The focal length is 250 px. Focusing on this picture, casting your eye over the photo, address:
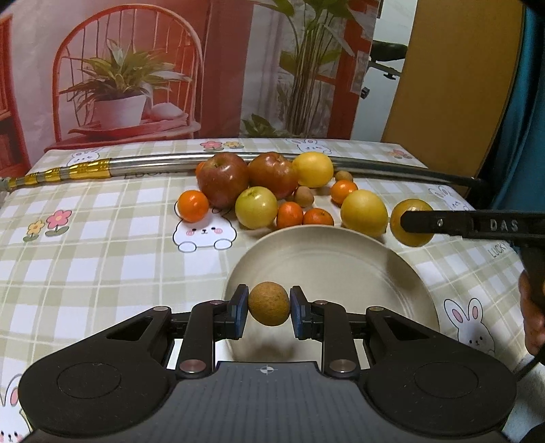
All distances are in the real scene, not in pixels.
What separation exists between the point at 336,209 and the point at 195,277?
212mm

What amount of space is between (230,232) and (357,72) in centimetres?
69.5

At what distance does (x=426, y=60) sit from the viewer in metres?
0.456

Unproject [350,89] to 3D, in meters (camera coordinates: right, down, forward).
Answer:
(0.261, -0.443, 0.680)

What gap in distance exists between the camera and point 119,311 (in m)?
0.188

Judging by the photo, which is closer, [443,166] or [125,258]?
[125,258]

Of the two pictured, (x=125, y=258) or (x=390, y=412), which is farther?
(x=125, y=258)

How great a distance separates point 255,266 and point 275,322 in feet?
0.308

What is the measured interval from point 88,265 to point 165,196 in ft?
0.455

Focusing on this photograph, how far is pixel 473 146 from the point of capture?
19.17 inches

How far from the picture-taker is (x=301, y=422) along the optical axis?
0.135ft

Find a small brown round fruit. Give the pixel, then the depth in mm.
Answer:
(268, 303), 136 mm

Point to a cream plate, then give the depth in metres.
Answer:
[358,269], 0.252 metres

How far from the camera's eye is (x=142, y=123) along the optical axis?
0.566m

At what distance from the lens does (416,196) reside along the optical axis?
1.327 feet

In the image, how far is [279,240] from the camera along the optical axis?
0.249m

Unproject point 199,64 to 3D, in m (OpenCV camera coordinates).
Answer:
(-0.169, -0.411, 0.518)

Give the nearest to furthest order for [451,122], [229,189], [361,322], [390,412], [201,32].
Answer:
1. [390,412]
2. [361,322]
3. [229,189]
4. [201,32]
5. [451,122]

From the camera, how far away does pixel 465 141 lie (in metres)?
0.497
